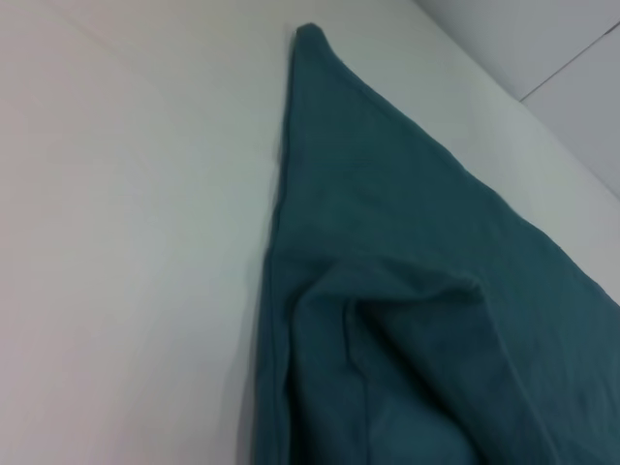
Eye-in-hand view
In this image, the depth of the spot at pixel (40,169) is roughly 216 millimeters.
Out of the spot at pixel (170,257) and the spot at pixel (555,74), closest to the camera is the spot at pixel (170,257).
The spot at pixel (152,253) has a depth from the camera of 229 millimeters.
